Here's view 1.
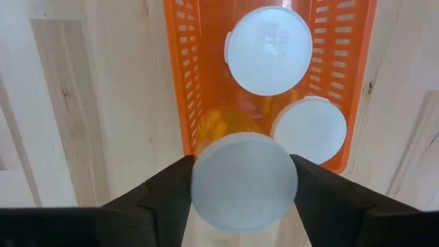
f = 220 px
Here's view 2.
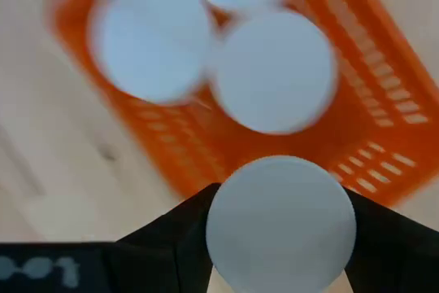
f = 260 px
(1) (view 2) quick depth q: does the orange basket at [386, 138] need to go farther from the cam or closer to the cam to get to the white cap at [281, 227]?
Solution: Closer.
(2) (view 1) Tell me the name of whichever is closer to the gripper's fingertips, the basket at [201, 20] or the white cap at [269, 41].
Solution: The white cap.
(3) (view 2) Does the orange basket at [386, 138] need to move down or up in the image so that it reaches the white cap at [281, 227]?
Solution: Down.
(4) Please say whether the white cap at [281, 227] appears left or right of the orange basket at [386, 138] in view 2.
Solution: Left.
